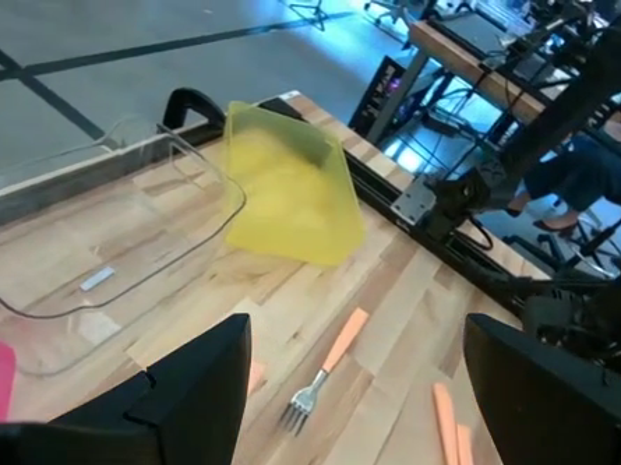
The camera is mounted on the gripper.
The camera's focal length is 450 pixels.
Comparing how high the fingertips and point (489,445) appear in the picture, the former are higher.
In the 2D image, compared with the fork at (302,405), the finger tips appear higher.
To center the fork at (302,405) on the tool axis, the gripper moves 2.6 cm to the left and 24.4 cm down.
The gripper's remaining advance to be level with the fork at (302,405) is 28.3 cm.
